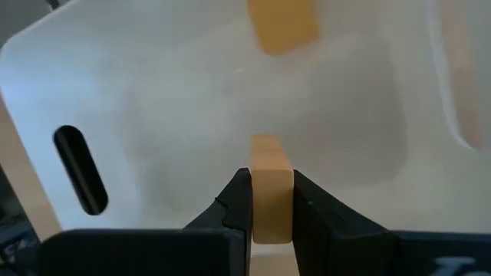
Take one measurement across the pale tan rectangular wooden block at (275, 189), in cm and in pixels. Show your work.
Real size ≈ 1.4 cm
Edge pixels: (252, 189), (292, 189)
Apparent size = 292 - 252 = 40 px
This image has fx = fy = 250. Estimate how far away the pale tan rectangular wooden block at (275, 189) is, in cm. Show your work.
Distance = focal length * real size / apparent size = 250 * 1.4 / 40 = 8.8 cm
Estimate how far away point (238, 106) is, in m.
0.166
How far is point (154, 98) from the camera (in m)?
0.178
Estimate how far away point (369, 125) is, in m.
0.148
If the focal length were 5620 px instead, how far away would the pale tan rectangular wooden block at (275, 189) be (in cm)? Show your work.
Distance = focal length * real size / apparent size = 5620 * 1.4 / 40 = 196.7 cm
